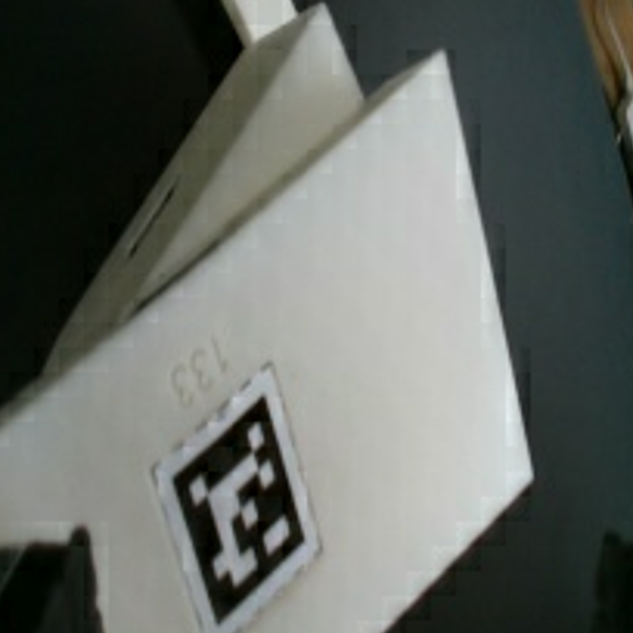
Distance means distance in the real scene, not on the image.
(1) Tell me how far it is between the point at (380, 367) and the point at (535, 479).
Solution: 28.2 cm
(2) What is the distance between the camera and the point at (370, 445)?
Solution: 9.9 cm
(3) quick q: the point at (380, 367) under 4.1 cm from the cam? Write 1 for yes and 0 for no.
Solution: 0
